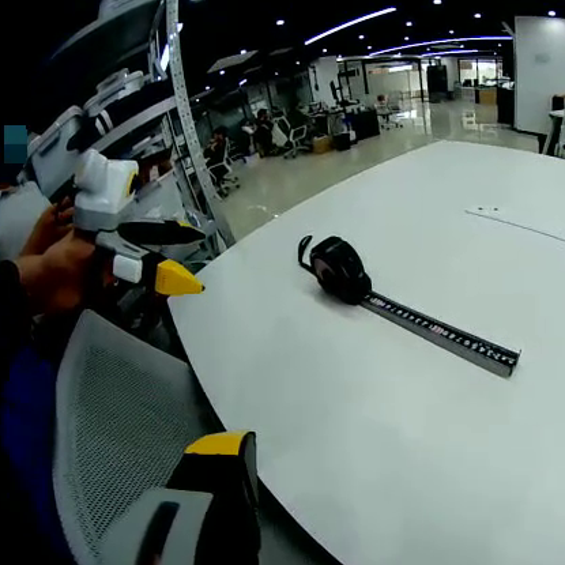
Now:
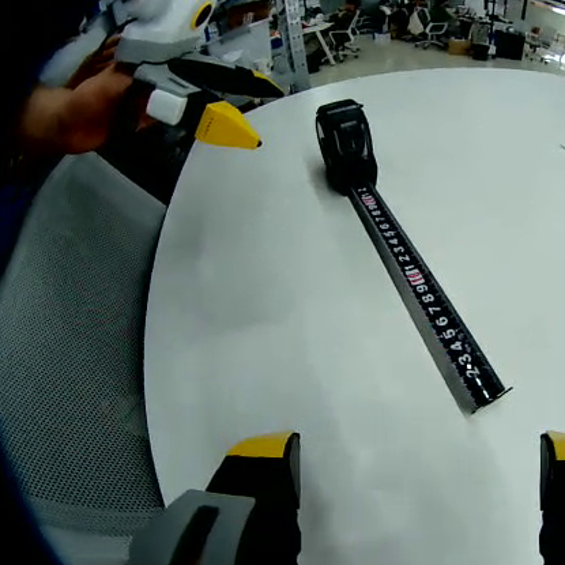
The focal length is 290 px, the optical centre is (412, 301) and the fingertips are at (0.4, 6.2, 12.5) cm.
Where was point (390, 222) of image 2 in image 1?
[400, 308]
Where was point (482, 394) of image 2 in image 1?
[508, 362]
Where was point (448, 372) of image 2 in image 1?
[484, 364]
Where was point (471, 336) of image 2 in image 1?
[487, 341]
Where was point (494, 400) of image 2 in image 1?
[516, 362]
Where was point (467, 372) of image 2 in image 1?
[495, 357]
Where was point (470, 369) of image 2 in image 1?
[495, 355]
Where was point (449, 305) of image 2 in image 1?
[466, 333]
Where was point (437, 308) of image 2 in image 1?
[460, 337]
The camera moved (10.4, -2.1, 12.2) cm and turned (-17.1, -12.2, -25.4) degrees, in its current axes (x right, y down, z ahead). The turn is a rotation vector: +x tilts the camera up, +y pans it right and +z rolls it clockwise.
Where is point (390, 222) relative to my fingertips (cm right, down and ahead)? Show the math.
Same point in image 1: (400, 308)
Lens distortion: small
Corrected for the turn = (400, 308) rotated by (17.1, 12.2, 25.4) degrees = (479, 229)
Parallax in x = 479 - 390 = 89 px
Pixels from centre = 479 - 412 = 67 px
Depth = (focal length * move right - pixels from centre * move ahead) / parallax = (290 * 10.4 - 67 * 12.2) / 89 = (3016 - 817.4) / 89 = 2198.6 / 89 = 24.7 cm
Right of the camera ≈ -2.0 cm
Down from the camera ≈ -6.9 cm
From the fingertips = (right, down, depth) - fingertips = (-2.0, -6.9, 24.7) - (0.4, 6.2, 12.5) = (-2.4, -13.1, 12.2) cm
Would closing now pinch that exact spot? no
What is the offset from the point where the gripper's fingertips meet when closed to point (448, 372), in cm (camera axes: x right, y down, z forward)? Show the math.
Same point in image 1: (484, 364)
Lens distortion: small
Corrected for the turn = (484, 364) rotated by (17.1, 12.2, 25.4) degrees = (531, 320)
Parallax in x = 531 - 448 = 83 px
Pixels from centre = 531 - 412 = 119 px
Depth = (focal length * move right - pixels from centre * move ahead) / parallax = (290 * 10.4 - 119 * 12.2) / 83 = (3016 - 1451.8) / 83 = 1564.2 / 83 = 18.8 cm
Right of the camera = (x - centre x) * depth / focal length = (448 - 412) * 18.8 / 290 = 2.3 cm
Down from the camera = (y - centre y) * depth / focal length = (372 - 301) * 18.8 / 290 = 4.6 cm
From the fingertips = (right, down, depth) - fingertips = (2.3, 4.6, 18.8) - (0.4, 6.2, 12.5) = (1.9, -1.6, 6.3) cm
Would closing now pinch that exact spot? no
